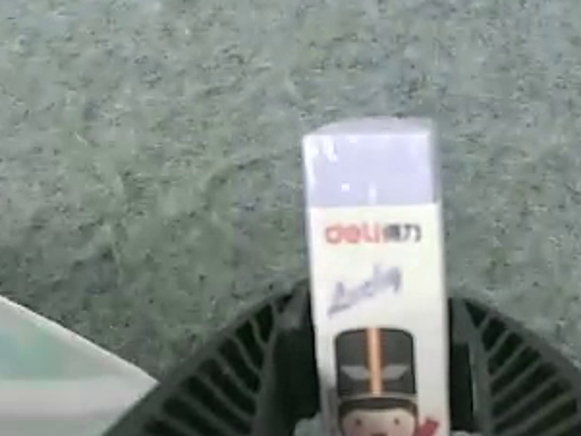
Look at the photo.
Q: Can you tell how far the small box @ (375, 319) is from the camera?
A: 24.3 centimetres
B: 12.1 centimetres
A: B
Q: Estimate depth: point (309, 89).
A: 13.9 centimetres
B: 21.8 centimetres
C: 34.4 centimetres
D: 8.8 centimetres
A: C
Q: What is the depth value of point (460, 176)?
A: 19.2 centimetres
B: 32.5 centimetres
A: B
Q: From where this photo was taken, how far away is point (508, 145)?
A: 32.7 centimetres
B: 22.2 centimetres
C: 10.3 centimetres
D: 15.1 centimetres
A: A
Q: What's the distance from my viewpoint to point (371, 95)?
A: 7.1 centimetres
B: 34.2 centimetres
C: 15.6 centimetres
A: B
